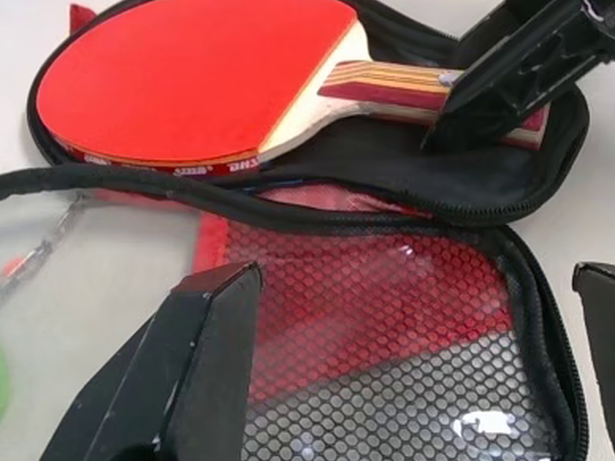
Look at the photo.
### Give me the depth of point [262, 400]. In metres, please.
Approximately 0.186 metres

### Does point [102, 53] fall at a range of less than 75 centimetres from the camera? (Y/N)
Y

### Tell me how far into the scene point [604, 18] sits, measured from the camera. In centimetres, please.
Approximately 19.0 centimetres

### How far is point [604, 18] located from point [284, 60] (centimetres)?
Approximately 14.3 centimetres

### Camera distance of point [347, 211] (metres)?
Approximately 0.217 metres

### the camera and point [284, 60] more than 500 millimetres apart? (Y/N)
N

